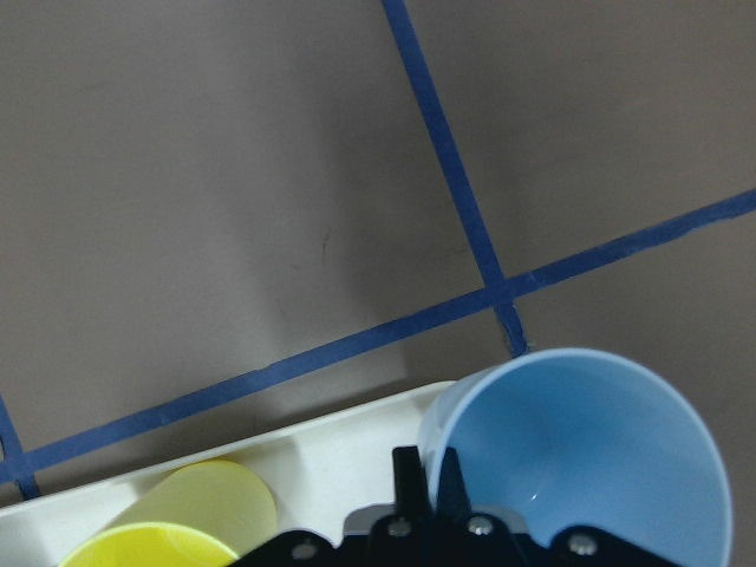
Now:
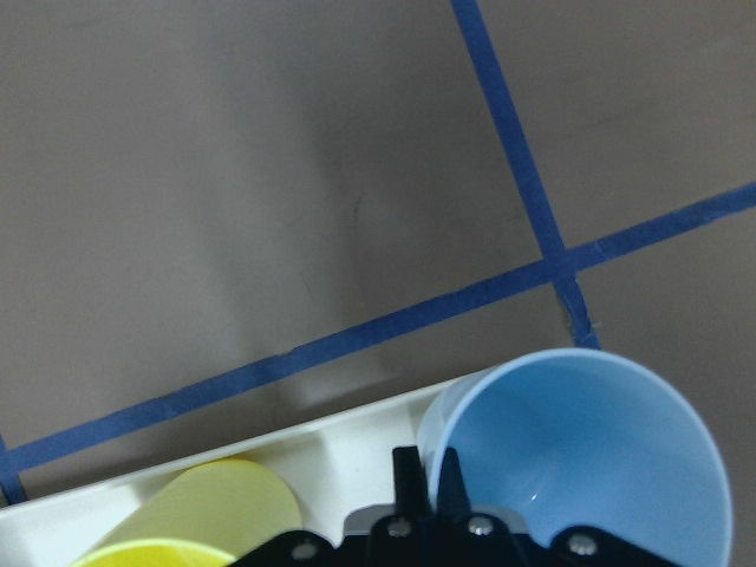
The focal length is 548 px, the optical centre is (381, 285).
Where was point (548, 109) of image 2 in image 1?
[489, 159]
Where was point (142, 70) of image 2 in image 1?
[141, 127]
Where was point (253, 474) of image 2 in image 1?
[234, 472]
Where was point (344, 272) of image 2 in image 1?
[314, 299]
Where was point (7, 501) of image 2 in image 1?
[23, 497]
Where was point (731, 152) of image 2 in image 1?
[647, 195]
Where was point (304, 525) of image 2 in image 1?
[279, 517]
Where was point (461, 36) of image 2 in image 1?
[413, 97]
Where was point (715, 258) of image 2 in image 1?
[634, 285]
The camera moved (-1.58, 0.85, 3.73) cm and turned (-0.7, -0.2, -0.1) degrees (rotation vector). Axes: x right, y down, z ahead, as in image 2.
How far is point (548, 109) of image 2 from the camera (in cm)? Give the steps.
In image 1: (489, 159)
Lens distortion: small
Corrected for the turn = (489, 159) rotated by (0.7, 0.2, 0.1) degrees = (492, 152)
Shift in x = 492 - 548 = -56 px
Pixels from centre = 492 - 381 = 111 px
Depth = (focal length * move right - pixels from centre * move ahead) / shift = (548 * (-1.58) - 111 * 3.73) / (-56) = (-865.84 - 414.03) / (-56) = -1279.87 / (-56) = 22.9 cm
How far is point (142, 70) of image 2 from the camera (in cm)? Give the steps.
In image 1: (141, 127)
Lens distortion: small
Corrected for the turn = (141, 127) rotated by (0.7, 0.2, 0.1) degrees = (143, 120)
Shift in y = 120 - 70 = 50 px
Pixels from centre = 120 - 285 = -165 px
Depth = (focal length * move down - pixels from centre * move ahead) / shift = (548 * 0.85 - (-165) * 3.73) / 50 = (465.8 - (-615.45)) / 50 = 1081.25 / 50 = 21.6 cm
